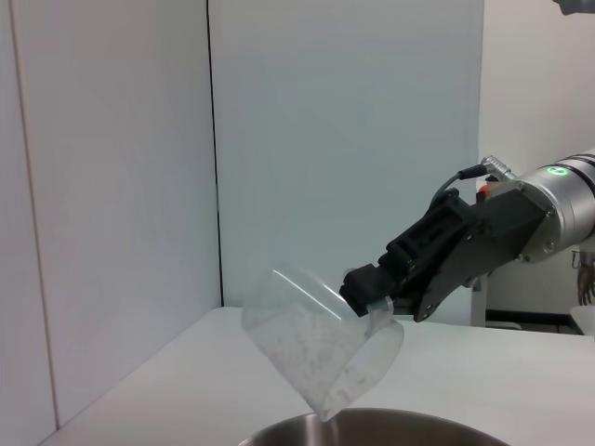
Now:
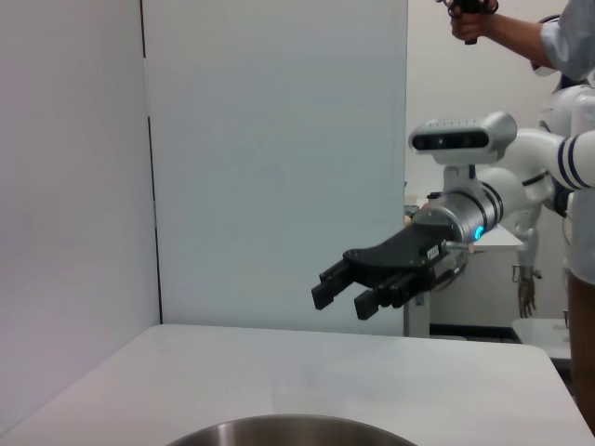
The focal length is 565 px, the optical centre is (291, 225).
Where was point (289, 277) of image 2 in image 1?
[351, 263]
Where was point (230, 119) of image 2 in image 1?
[293, 102]
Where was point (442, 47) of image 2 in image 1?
[501, 23]
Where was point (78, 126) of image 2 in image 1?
[147, 111]
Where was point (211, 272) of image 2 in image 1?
[272, 257]
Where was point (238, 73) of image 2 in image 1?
[302, 55]
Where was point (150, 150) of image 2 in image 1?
[212, 134]
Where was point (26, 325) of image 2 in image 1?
[100, 308]
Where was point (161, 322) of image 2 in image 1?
[222, 304]
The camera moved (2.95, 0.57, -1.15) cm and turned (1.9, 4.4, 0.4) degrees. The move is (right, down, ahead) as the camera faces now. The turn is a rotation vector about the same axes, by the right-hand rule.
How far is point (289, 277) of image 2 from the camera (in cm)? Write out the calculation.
Same point in image 1: (351, 263)
Lens distortion: small
Without the rotation = (351, 263) rotated by (-1.9, -4.4, -0.4) degrees = (308, 281)
Disparity in x = 308 - 289 = 19 px
Pixels from centre = 308 - 291 = 17 px
Depth = (focal length × move right - pixels from centre × move ahead) / disparity = (565 × 2.95 - 17 × (-1.15)) / 19 = (1666.75 - (-19.55)) / 19 = 1686.3 / 19 = 88.8 cm
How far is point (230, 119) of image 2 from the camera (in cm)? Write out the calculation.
Same point in image 1: (293, 102)
Lens distortion: small
Without the rotation = (293, 102) rotated by (-1.9, -4.4, -0.4) degrees = (249, 121)
Disparity in x = 249 - 230 = 19 px
Pixels from centre = 249 - 291 = -42 px
Depth = (focal length × move right - pixels from centre × move ahead) / disparity = (565 × 2.95 - (-42) × (-1.15)) / 19 = (1666.75 - 48.3) / 19 = 1618.45 / 19 = 85.2 cm
